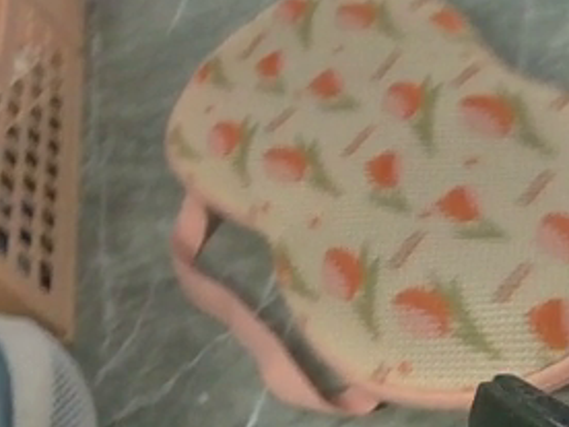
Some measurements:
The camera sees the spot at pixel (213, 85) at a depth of 538 millimeters.
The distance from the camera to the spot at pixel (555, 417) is 116 millimeters.
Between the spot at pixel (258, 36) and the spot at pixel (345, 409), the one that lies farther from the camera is the spot at pixel (258, 36).
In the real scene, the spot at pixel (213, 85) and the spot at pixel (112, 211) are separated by 112 millimeters, point to point.
